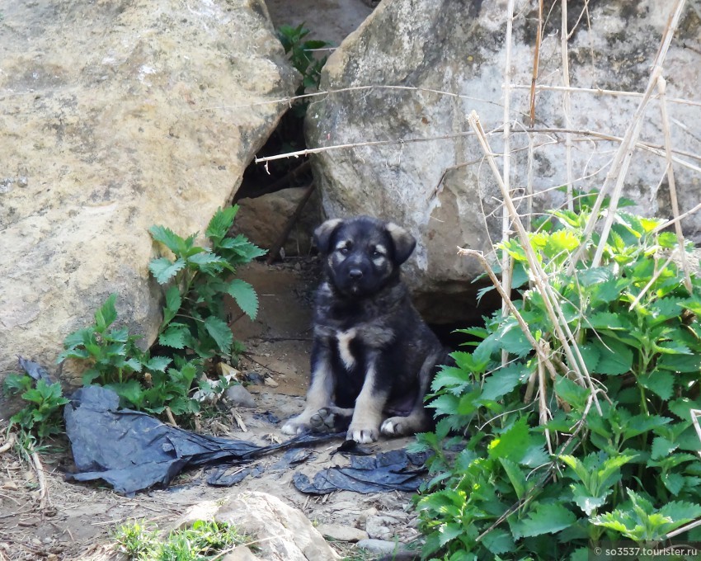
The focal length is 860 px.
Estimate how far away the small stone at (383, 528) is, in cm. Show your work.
Endpoints: (365, 522), (398, 522)
Physical size: about 16.8 cm
Size in pixels = 398 - 365 = 33 px
Depth = focal length * physical size / size in pixels = 860 * 16.8 / 33 = 437.8 cm
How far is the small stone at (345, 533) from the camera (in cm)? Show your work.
Endpoints: (318, 531), (368, 535)
Physical size: about 24.7 cm
Size in pixels = sqrt((368 - 318)^2 + (535 - 531)^2) = 50 px
Depth = focal length * physical size / size in pixels = 860 * 24.7 / 50 = 424.8 cm
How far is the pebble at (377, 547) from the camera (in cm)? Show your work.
Endpoints: (356, 544), (404, 550)
Physical size: about 23.2 cm
Size in pixels = sqrt((404 - 356)^2 + (550 - 544)^2) = 48 px
Depth = focal length * physical size / size in pixels = 860 * 23.2 / 48 = 415.7 cm
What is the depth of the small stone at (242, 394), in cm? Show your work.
Endpoints: (230, 385), (253, 408)
Physical size: about 22.9 cm
Size in pixels = sqrt((253 - 230)^2 + (408 - 385)^2) = 33 px
Depth = focal length * physical size / size in pixels = 860 * 22.9 / 33 = 596.8 cm
